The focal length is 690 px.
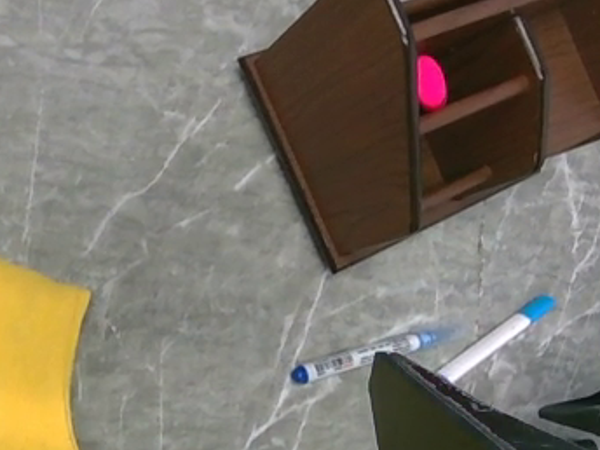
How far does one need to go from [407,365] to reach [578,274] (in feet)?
1.521

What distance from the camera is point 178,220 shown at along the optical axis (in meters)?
0.402

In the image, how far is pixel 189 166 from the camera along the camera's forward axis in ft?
1.353

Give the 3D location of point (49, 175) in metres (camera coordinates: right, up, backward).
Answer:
(-0.139, 0.028, -0.369)

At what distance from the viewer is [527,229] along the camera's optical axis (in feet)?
1.763

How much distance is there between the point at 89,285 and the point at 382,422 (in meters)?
0.263

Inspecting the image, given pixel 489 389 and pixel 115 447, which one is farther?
pixel 489 389

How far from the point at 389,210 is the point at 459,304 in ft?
0.479

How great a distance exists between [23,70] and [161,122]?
0.084 m

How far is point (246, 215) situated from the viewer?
1.394ft

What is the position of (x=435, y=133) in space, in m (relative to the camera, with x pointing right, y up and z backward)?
(0.088, 0.060, -0.477)

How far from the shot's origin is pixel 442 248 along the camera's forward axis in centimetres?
49.4

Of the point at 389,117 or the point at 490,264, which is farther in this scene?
the point at 490,264

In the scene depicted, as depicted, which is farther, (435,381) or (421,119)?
(421,119)

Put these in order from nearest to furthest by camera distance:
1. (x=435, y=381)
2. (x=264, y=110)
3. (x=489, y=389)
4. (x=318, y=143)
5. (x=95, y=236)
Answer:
(x=435, y=381), (x=95, y=236), (x=318, y=143), (x=264, y=110), (x=489, y=389)

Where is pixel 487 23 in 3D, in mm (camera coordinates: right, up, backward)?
(98, 106, -390)

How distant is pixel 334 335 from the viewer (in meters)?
0.438

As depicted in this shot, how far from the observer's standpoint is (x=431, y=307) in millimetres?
479

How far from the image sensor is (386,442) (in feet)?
0.453

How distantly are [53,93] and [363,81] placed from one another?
17.3 cm

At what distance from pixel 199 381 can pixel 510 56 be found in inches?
10.01

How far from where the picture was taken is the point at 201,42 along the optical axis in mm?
434

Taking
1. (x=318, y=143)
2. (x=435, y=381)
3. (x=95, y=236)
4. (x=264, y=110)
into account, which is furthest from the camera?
(x=264, y=110)
